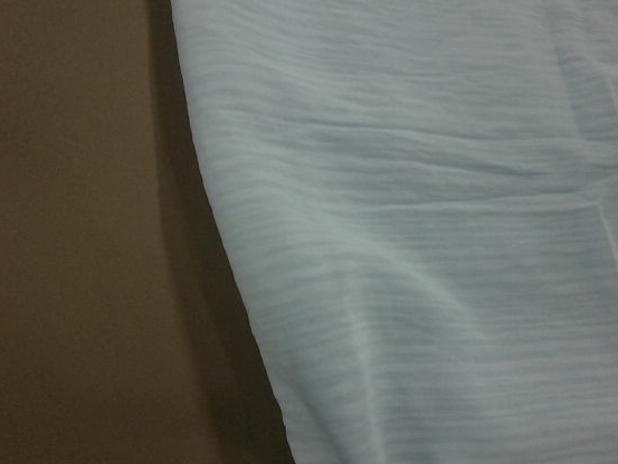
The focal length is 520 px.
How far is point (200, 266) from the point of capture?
184mm

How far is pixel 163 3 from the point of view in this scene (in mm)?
202

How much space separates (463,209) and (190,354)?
11.8cm

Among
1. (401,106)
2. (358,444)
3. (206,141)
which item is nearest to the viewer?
(358,444)

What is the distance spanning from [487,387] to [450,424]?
0.021m

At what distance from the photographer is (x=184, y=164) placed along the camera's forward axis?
0.190m

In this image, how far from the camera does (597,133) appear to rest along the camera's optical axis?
230 millimetres

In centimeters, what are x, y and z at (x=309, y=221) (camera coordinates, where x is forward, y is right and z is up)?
(17.9, 0.0, 0.3)

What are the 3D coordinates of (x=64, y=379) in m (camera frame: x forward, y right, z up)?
(0.168, -0.077, -0.047)

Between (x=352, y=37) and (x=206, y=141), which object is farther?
(x=352, y=37)

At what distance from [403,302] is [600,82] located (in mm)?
146

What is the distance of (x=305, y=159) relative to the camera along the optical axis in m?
0.195

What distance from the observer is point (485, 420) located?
18.8cm

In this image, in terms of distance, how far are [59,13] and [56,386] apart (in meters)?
0.132

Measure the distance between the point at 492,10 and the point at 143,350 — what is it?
20.5 centimetres

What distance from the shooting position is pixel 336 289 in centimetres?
17.1

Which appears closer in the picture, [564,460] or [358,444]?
[358,444]

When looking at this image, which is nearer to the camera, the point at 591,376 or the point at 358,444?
the point at 358,444

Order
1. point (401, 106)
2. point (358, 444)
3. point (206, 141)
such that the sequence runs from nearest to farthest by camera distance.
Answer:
1. point (358, 444)
2. point (206, 141)
3. point (401, 106)

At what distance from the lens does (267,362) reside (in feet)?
0.549

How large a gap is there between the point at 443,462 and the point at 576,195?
4.92 inches

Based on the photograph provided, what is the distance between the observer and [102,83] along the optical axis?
190 mm

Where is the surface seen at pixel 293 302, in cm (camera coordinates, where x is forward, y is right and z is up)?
(16.5, -0.5, -2.2)
